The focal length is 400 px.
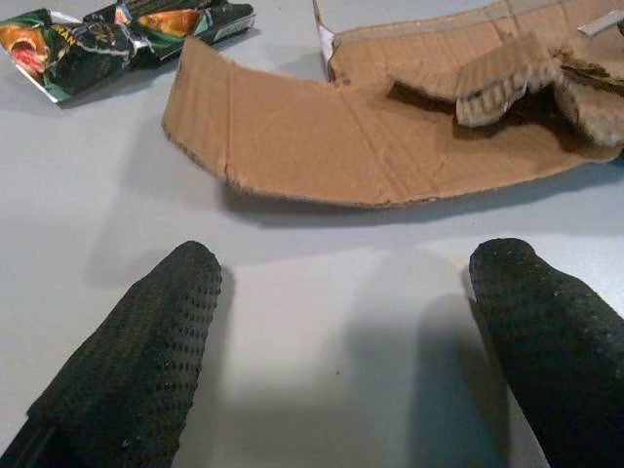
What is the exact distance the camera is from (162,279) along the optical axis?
0.255 ft

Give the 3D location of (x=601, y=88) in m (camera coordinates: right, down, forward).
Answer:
(0.104, -0.052, 0.144)

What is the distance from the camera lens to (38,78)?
17.9cm

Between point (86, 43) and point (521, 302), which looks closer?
point (521, 302)

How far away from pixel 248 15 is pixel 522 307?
0.229m

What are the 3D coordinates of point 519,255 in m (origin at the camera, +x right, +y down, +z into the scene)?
(0.043, 0.005, 0.083)

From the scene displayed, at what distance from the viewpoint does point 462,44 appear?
211 millimetres

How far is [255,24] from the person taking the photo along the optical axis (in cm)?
25.2

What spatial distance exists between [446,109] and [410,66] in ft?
0.125

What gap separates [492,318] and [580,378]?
0.094ft

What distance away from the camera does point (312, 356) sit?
0.315 ft

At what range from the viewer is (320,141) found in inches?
5.50

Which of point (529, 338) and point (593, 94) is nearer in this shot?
point (529, 338)

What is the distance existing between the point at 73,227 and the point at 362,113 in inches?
4.42

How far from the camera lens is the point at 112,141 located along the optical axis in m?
0.158

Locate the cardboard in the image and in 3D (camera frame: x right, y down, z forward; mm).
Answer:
(370, 136), at (21, -35, 147)

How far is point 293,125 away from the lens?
0.475 feet

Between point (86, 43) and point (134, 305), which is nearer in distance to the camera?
point (134, 305)
